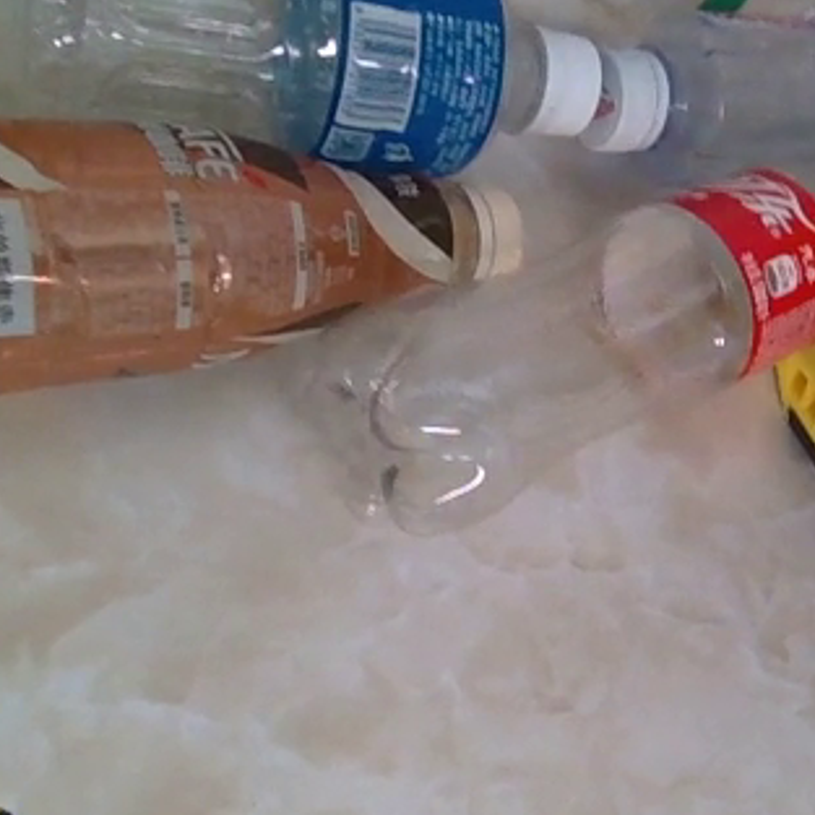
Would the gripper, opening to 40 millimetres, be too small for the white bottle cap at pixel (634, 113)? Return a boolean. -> false
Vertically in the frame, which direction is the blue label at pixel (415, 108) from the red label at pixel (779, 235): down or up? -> up
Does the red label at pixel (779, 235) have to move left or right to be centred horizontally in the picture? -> left
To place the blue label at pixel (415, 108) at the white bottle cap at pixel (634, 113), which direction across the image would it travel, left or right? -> right
